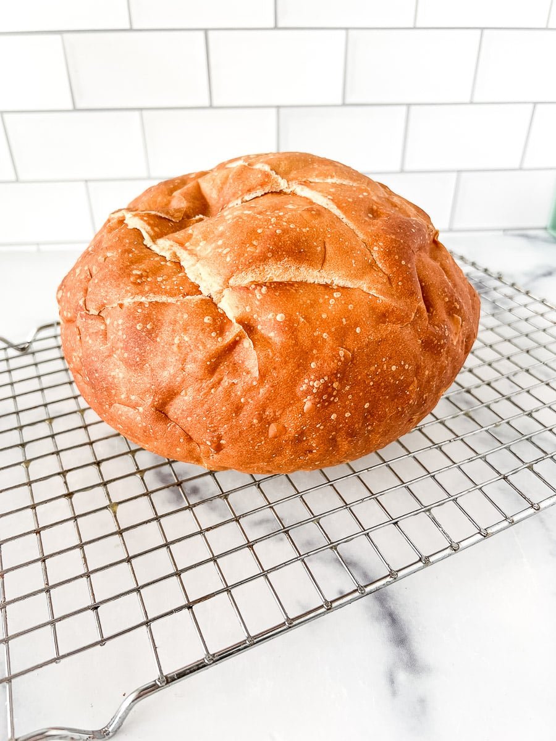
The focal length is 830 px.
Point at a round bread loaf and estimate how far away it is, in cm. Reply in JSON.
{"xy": [265, 315], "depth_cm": 43.0}
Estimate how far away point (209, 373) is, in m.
0.429
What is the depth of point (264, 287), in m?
0.434
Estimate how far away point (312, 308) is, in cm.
43.3
